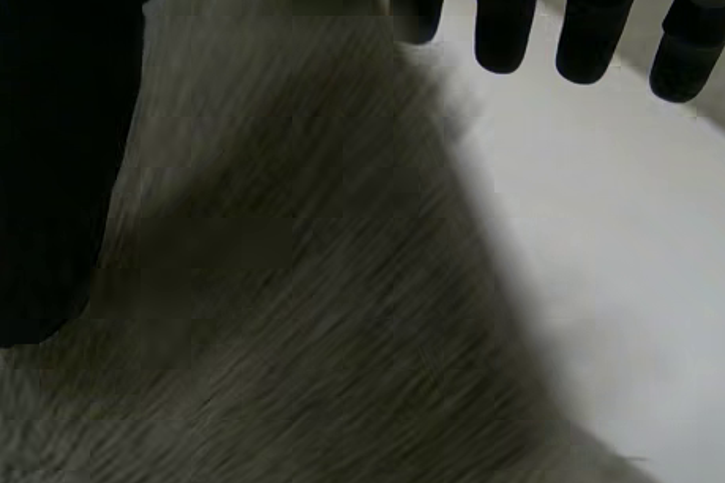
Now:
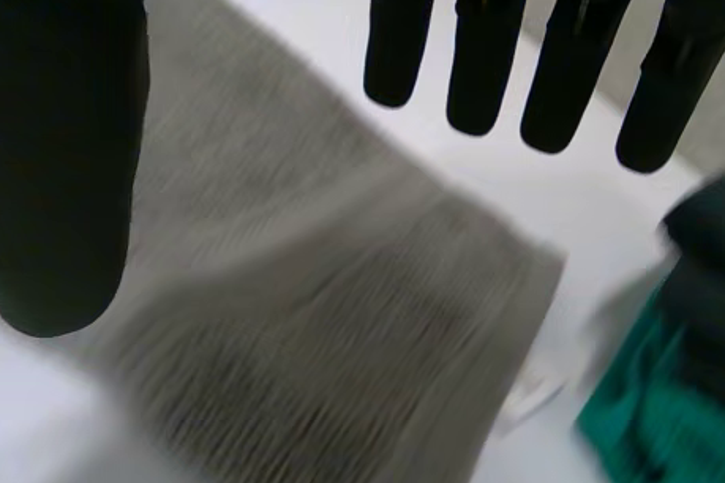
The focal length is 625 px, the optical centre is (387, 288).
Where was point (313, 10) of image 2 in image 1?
out of view
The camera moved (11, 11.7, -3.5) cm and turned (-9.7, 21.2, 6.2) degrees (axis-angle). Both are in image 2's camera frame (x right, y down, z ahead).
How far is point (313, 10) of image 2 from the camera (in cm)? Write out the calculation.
In image 1: out of view, so can't triangulate
Depth by eye: about 40.0 cm
